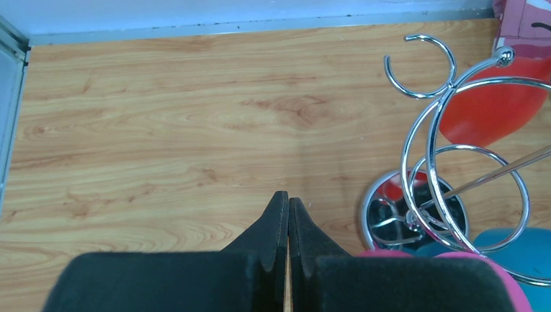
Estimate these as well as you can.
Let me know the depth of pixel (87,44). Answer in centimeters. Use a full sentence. Measured from the camera, pixel (87,44) is 51.9 cm away.
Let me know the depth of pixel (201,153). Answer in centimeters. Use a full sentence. Measured from the camera, pixel (201,153) is 45.3 cm away.
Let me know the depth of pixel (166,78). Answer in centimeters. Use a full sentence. Measured from the camera, pixel (166,78) is 49.5 cm away.
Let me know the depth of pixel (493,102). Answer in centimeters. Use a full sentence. Measured from the camera, pixel (493,102) is 28.2 cm away.
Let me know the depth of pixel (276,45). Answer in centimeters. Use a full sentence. Measured from the camera, pixel (276,45) is 50.9 cm away.
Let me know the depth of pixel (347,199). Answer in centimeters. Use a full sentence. Measured from the camera, pixel (347,199) is 42.6 cm away.
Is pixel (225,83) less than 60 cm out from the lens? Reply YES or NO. YES.
